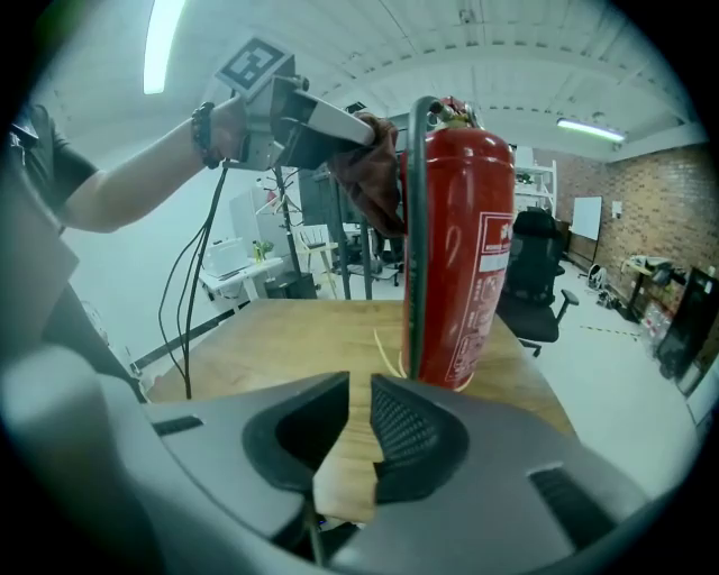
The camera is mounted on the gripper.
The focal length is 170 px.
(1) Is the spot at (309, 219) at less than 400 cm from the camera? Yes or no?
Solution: yes
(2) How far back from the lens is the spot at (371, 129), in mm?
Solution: 143
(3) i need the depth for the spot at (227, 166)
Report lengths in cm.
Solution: 14.5
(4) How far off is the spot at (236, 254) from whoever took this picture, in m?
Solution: 1.227
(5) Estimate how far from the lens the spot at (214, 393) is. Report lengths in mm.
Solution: 292
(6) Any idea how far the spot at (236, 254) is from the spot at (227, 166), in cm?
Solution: 138.3
